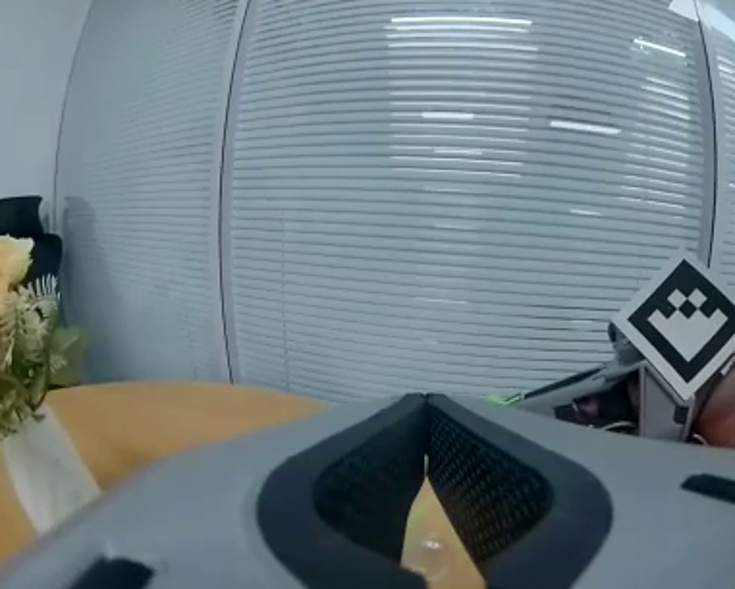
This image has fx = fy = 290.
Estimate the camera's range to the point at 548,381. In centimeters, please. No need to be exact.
Depth: 53 cm.
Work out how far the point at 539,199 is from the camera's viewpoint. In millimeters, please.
That's 457 mm.
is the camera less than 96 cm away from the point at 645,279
yes
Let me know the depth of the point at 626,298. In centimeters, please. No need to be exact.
The depth is 44 cm.
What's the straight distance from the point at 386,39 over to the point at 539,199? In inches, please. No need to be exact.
approx 18 in
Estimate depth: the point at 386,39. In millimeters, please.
464 mm, roughly.
